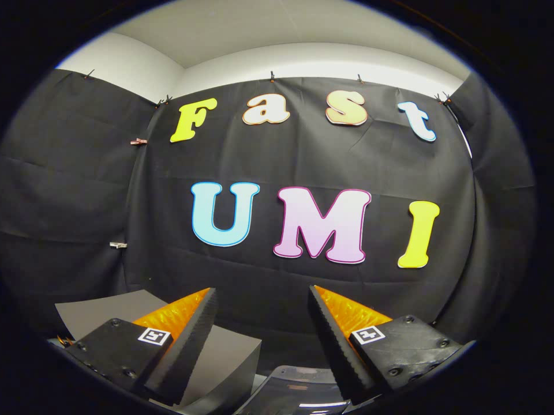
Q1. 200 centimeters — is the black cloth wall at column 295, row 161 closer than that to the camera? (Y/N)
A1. Y

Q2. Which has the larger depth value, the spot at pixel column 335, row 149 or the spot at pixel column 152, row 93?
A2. The spot at pixel column 152, row 93, by depth.

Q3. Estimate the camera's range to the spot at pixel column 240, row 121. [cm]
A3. I'd say 81.2 centimeters.

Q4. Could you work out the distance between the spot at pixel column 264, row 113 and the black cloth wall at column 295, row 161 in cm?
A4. Roughly 34.3 centimeters in a straight line.

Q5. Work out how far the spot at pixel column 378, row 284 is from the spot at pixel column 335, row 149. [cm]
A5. Roughly 66.0 centimeters in a straight line.

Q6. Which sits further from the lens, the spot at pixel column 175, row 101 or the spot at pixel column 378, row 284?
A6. I'd go with the spot at pixel column 175, row 101.

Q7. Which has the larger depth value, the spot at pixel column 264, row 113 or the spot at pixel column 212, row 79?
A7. The spot at pixel column 212, row 79 sits farther back.

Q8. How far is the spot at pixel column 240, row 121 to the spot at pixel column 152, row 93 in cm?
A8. Estimated: 88.8 centimeters.

